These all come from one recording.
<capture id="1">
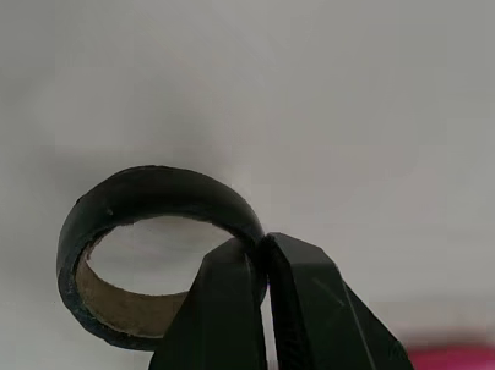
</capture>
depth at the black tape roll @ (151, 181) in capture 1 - 9.1 cm
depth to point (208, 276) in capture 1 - 7.5 cm
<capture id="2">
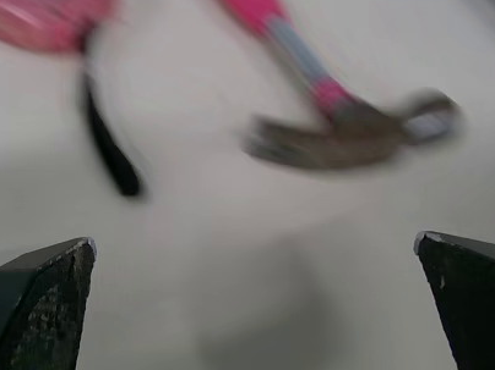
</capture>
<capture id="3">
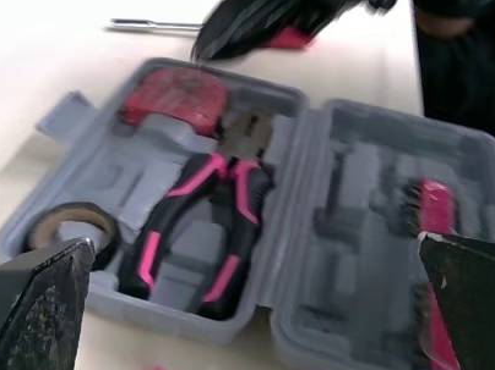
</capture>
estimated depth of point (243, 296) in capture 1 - 7.1 cm
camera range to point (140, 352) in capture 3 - 18.8 cm
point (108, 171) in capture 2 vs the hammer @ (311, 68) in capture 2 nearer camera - point (108, 171) in capture 2
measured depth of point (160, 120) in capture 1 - 9.3 cm
